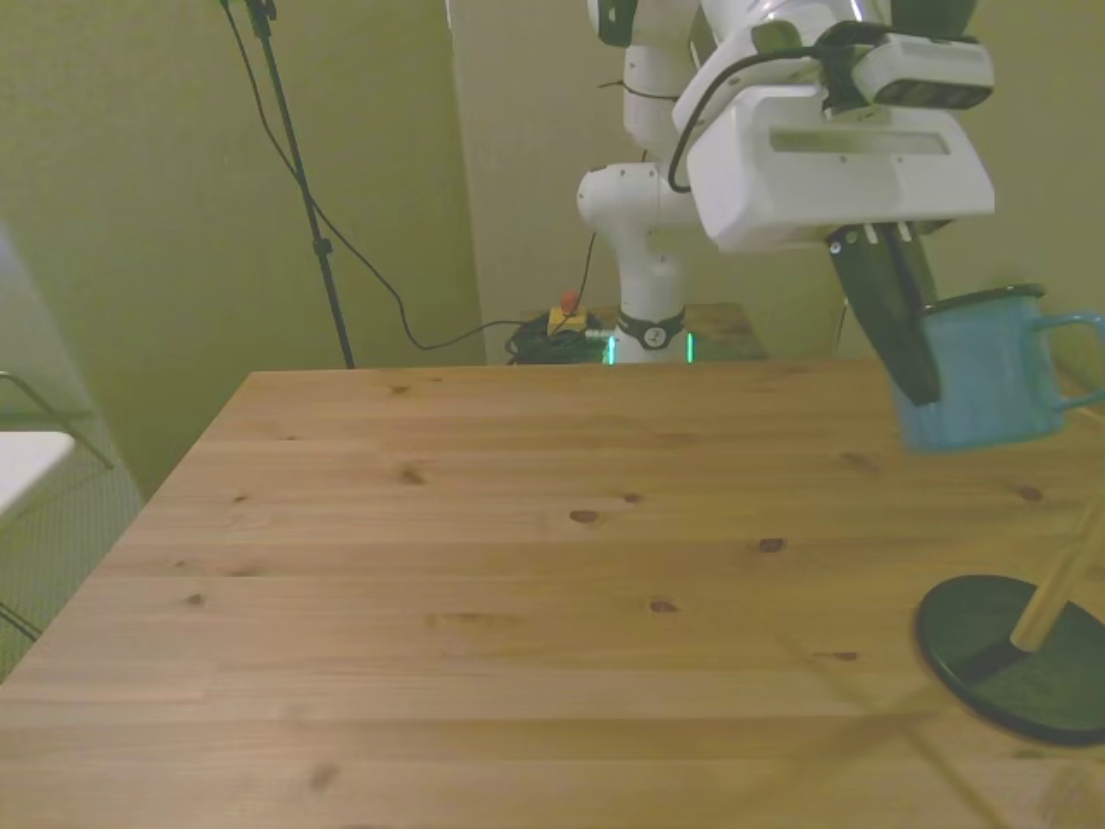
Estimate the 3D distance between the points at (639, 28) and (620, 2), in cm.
4.0
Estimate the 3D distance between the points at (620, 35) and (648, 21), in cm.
3.5
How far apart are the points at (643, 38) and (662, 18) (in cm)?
3.5
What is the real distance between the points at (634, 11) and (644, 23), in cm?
1.9
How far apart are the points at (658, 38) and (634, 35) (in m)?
0.03
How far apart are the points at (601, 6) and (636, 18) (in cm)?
4.2
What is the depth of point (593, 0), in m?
0.79
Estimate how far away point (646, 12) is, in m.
0.78
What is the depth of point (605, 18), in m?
0.79
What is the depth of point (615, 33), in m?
0.80
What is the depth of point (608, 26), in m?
0.80
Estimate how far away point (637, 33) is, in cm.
80.4
